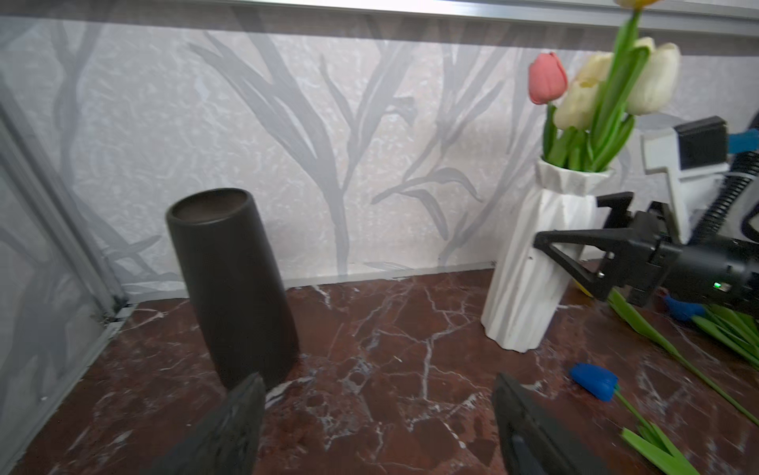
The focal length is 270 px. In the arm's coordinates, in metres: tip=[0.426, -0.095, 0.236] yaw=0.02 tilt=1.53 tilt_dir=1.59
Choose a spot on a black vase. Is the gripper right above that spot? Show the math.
Black vase: at (222, 248)
Going straight down, the gripper lands: below the image
Error right in the image ~ -0.132 m
Error up in the image ~ 0.143 m
Image right, in the arm's axes = (cos(yaw), sin(yaw)) = (cos(0.02), sin(0.02)) = (1.000, 0.020)
Image up, in the arm's axes = (-sin(yaw), cos(yaw)) = (-0.020, 1.000)
Move = error right * image right + error up * image up = -0.132 * (1.000, 0.020) + 0.143 * (-0.020, 1.000) = (-0.135, 0.140) m
New position = tip + move = (0.426, -0.095) + (-0.135, 0.140) = (0.291, 0.045) m
Distance to move = sqrt((-0.135)**2 + 0.140**2) = 0.194 m
Lined up (within 0.02 m)? 0.194 >= 0.02, so no
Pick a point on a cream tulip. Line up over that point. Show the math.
Cream tulip: at (652, 93)
Going straight down, the gripper lands: below the image
Error right in the image ~ 0.219 m
Error up in the image ~ 0.176 m
Image right, in the arm's axes = (cos(yaw), sin(yaw)) = (cos(0.02), sin(0.02)) = (1.000, 0.020)
Image up, in the arm's axes = (-sin(yaw), cos(yaw)) = (-0.020, 1.000)
Move = error right * image right + error up * image up = 0.219 * (1.000, 0.020) + 0.176 * (-0.020, 1.000) = (0.215, 0.180) m
New position = tip + move = (0.426, -0.095) + (0.215, 0.180) = (0.641, 0.085) m
Distance to move = sqrt(0.215**2 + 0.180**2) = 0.280 m
Lined up already (within 0.02 m)? 0.280 >= 0.02, so no
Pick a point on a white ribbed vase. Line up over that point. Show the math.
White ribbed vase: at (528, 285)
Going straight down, the gripper lands: below the image
Error right in the image ~ 0.190 m
Error up in the image ~ 0.197 m
Image right, in the arm's axes = (cos(yaw), sin(yaw)) = (cos(0.02), sin(0.02)) = (1.000, 0.020)
Image up, in the arm's axes = (-sin(yaw), cos(yaw)) = (-0.020, 1.000)
Move = error right * image right + error up * image up = 0.190 * (1.000, 0.020) + 0.197 * (-0.020, 1.000) = (0.186, 0.201) m
New position = tip + move = (0.426, -0.095) + (0.186, 0.201) = (0.612, 0.106) m
Distance to move = sqrt(0.186**2 + 0.201**2) = 0.274 m
Lined up already (within 0.02 m)? 0.274 >= 0.02, so no
